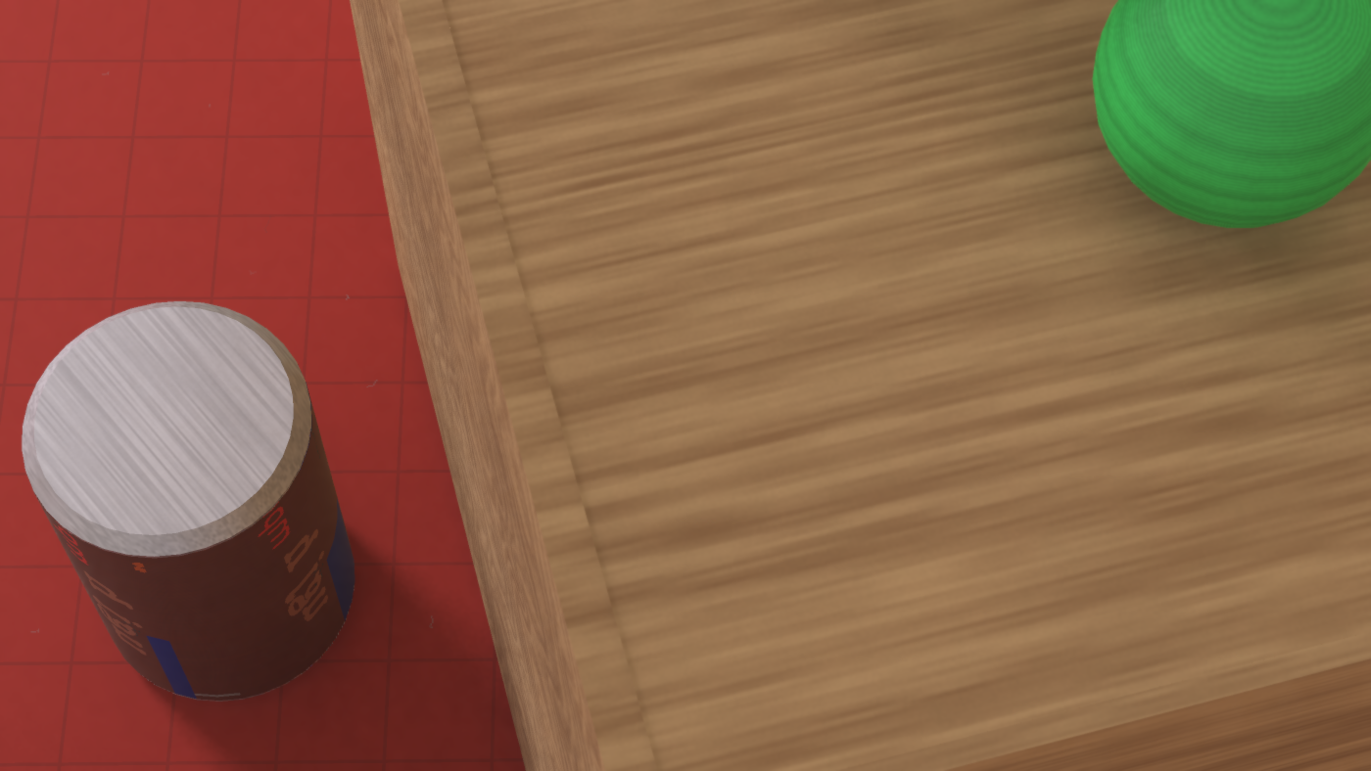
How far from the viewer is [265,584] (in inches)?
24.56

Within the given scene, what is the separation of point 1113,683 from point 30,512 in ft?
1.467

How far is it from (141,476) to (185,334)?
0.042 metres

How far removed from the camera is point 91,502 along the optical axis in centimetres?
59.1

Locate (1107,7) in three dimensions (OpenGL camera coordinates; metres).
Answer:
(0.073, 0.065, -0.406)

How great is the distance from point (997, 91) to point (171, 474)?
27.8 centimetres

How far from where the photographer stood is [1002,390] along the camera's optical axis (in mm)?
370

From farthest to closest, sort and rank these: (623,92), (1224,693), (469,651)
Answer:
(469,651) > (623,92) > (1224,693)

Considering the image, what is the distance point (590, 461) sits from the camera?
36.3 cm

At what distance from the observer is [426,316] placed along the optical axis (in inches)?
24.18

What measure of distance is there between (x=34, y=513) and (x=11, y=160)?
12.9 cm

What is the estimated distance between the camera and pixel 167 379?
1.995 ft

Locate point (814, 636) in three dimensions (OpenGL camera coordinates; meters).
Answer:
(0.019, -0.037, -0.350)

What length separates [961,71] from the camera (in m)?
0.399

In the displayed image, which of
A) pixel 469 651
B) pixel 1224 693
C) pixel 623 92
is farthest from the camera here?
pixel 469 651

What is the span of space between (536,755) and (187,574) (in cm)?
10.3

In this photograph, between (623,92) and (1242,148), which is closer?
(1242,148)

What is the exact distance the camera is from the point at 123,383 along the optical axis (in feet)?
1.992

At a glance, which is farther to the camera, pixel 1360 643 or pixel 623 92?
pixel 623 92

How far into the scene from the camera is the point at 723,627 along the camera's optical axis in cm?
35.1

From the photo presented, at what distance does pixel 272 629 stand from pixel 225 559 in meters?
0.053

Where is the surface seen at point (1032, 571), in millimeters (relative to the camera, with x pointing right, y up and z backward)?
(52, -28, -356)

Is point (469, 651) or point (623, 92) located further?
point (469, 651)
